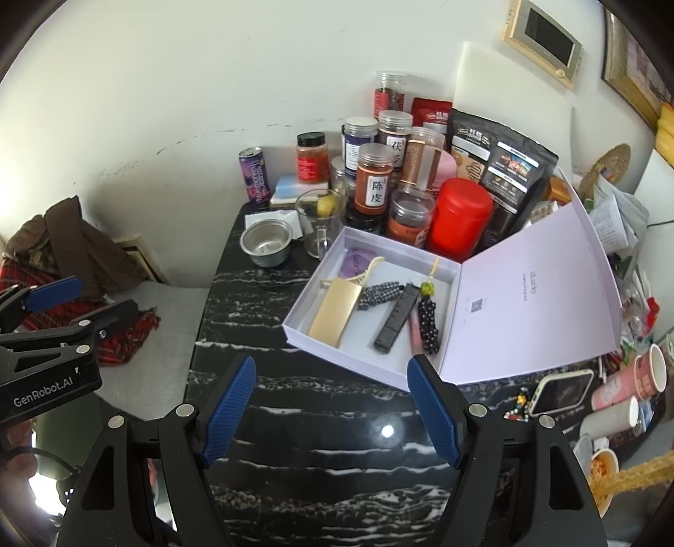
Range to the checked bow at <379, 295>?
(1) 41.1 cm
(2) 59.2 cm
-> (1) 41.1 cm
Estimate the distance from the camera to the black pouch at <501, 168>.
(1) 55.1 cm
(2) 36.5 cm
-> (2) 36.5 cm
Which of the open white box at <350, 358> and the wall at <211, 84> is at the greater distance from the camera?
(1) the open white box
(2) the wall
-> (2) the wall
